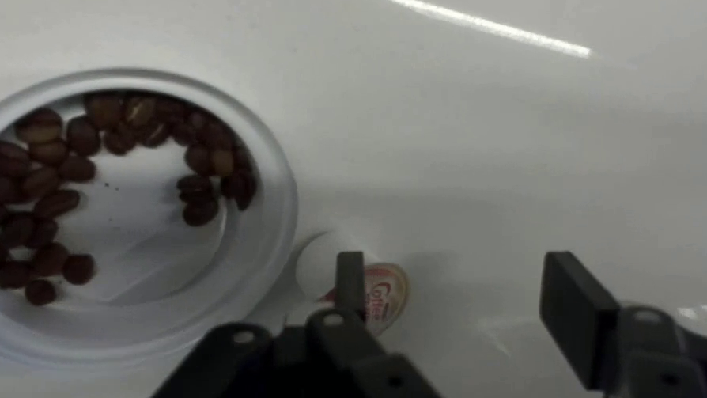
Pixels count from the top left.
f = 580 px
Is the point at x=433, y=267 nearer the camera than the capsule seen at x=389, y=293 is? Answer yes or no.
No.

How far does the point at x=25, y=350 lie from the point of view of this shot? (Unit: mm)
It's 158 millimetres away.

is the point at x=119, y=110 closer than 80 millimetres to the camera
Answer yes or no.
No.

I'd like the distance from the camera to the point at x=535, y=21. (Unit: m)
Approximately 0.200 metres.

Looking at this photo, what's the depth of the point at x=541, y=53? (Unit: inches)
Somewhere near 8.2 inches.

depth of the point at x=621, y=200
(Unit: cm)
I'd say 27.9 centimetres.

